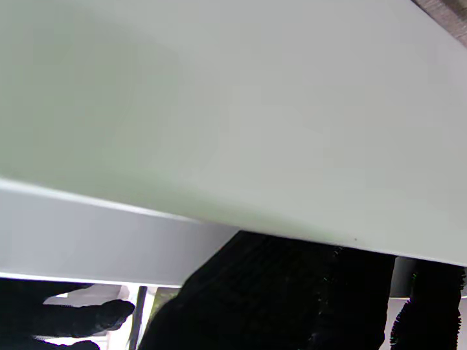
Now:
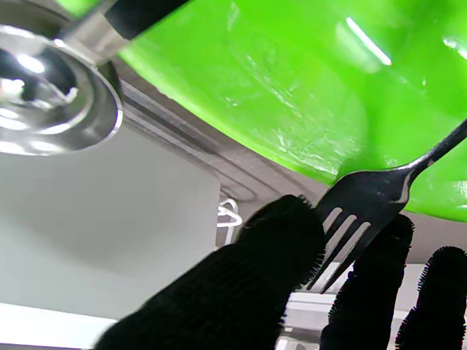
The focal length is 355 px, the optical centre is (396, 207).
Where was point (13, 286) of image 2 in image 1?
[383, 158]
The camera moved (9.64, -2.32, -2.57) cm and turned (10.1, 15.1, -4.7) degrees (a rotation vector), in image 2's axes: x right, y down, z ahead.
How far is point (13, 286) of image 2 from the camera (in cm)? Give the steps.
Same point in image 1: (383, 158)
Lens distortion: too large to triangulate
Estimated depth ≈ 11.0 cm
